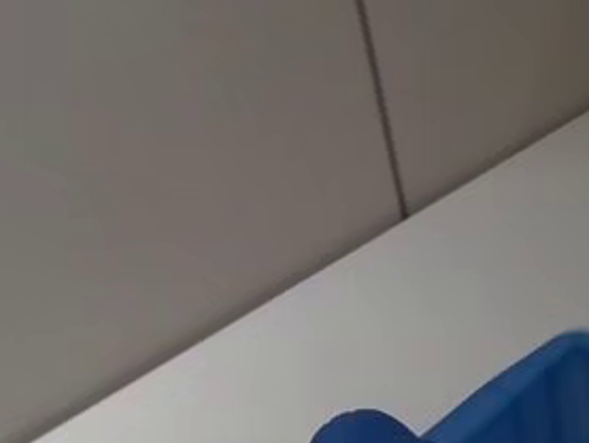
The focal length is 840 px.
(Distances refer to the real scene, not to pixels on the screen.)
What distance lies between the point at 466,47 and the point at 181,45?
0.243 metres

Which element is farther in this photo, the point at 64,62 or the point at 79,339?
the point at 79,339

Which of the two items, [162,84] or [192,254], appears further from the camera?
[192,254]

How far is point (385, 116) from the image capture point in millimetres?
610

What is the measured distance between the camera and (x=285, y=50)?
547 millimetres

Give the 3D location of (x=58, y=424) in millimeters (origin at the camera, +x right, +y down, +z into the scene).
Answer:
(-141, 122, 512)

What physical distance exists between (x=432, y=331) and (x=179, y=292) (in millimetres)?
163

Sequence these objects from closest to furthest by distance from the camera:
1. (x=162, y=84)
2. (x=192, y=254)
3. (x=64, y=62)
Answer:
(x=64, y=62) < (x=162, y=84) < (x=192, y=254)

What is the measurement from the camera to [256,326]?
1.793 ft

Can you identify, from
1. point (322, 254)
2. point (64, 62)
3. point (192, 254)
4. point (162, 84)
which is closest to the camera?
point (64, 62)

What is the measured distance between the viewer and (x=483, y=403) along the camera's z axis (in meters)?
0.326

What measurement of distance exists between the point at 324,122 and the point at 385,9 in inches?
3.62

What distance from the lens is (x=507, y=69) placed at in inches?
26.46

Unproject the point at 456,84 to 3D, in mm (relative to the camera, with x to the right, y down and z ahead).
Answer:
(126, -106, 643)

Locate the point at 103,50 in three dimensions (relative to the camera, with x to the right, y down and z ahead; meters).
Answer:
(-0.106, -0.096, 0.476)

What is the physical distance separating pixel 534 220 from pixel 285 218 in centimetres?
17.5

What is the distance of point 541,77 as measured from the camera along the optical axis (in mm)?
696

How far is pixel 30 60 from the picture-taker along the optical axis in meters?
0.453

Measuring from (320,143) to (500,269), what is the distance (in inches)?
5.90

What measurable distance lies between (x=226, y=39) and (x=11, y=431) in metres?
0.265

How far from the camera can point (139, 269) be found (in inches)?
20.52

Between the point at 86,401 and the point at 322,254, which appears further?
the point at 322,254

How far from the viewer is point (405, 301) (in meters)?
0.532
